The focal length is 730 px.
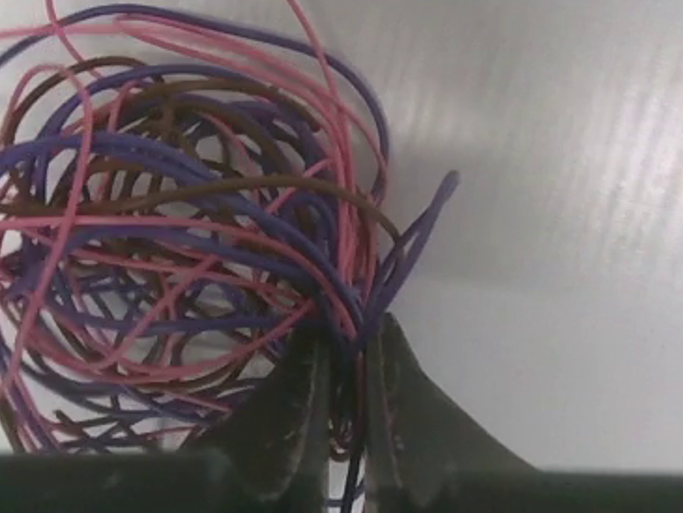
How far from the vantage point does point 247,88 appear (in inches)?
5.94

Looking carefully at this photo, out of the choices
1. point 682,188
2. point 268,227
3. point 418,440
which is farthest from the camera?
point 682,188

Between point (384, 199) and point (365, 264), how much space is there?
0.023 meters

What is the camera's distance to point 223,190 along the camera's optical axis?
5.37 inches

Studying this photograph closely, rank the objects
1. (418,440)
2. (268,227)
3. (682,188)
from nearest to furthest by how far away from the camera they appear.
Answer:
(418,440), (268,227), (682,188)

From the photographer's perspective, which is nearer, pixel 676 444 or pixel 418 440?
pixel 418 440

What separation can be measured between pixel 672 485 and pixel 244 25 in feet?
0.496

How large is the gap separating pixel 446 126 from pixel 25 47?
102mm

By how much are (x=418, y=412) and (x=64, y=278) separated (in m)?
0.090

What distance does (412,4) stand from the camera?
15.8 cm

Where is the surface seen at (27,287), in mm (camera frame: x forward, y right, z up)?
(144, -61, -6)

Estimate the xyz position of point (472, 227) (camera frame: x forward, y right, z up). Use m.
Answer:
(0.165, 0.030, 0.007)

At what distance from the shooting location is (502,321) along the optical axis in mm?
168

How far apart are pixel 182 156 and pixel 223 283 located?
0.026m

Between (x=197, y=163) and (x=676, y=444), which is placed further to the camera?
(x=676, y=444)

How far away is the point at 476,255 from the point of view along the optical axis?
0.166 m

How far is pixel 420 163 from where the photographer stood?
16.4cm

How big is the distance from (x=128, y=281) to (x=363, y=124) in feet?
0.201

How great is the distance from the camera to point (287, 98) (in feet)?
0.502

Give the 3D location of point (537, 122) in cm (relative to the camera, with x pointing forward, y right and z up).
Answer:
(15.8, 4.3, 3.0)

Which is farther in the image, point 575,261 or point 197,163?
point 575,261

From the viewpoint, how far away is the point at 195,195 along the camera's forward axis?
137mm

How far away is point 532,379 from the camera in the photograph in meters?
0.169
